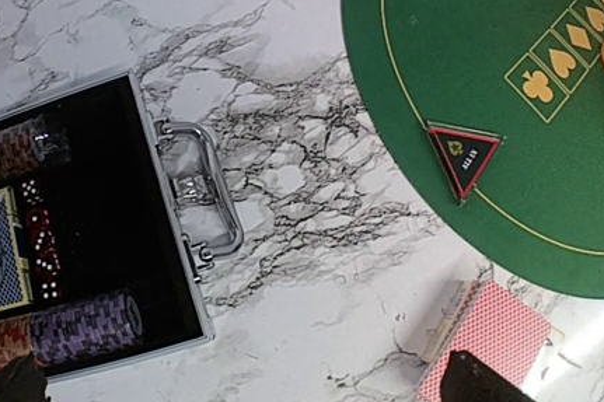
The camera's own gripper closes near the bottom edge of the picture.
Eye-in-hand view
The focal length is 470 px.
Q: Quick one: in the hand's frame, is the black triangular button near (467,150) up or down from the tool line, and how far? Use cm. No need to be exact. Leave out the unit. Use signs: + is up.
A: -6
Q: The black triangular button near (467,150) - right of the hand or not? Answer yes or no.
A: yes
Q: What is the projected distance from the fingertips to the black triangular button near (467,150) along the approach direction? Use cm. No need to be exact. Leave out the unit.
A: 24
